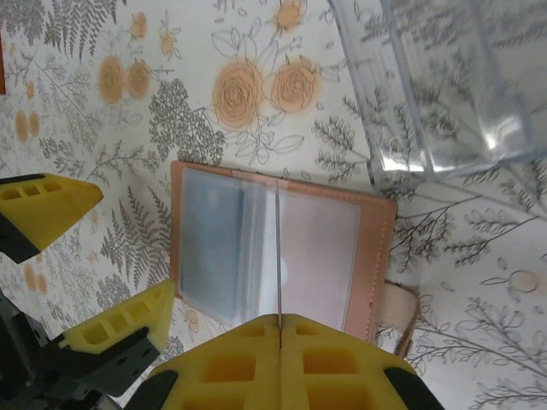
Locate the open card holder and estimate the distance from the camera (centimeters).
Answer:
(372, 256), 15.8 centimeters

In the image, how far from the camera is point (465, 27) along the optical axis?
13.2 centimetres

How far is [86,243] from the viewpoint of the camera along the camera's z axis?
0.344 meters

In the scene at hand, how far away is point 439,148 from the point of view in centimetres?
14.2

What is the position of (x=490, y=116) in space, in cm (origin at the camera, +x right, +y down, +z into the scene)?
(8.5, -3.5, 13.1)

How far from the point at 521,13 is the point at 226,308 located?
0.679 feet

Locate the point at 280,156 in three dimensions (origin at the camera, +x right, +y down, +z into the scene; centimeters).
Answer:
(0.3, -2.7, 19.1)

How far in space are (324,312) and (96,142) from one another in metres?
0.262

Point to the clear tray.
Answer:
(444,85)

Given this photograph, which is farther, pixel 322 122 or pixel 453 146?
pixel 322 122

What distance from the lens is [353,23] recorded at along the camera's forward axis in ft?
0.518

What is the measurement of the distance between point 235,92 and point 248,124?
0.022 m

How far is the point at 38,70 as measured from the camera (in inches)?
14.38

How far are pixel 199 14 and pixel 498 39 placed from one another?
173 mm

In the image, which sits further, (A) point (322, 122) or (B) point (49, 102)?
(B) point (49, 102)

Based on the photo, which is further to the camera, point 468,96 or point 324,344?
point 468,96

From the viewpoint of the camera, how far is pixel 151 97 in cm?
25.4

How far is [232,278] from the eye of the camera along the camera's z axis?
0.209 metres

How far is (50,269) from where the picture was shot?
0.408 m

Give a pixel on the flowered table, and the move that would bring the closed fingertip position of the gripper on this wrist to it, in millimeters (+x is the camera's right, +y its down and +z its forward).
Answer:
(102, 51), offset (-151, -168, 193)
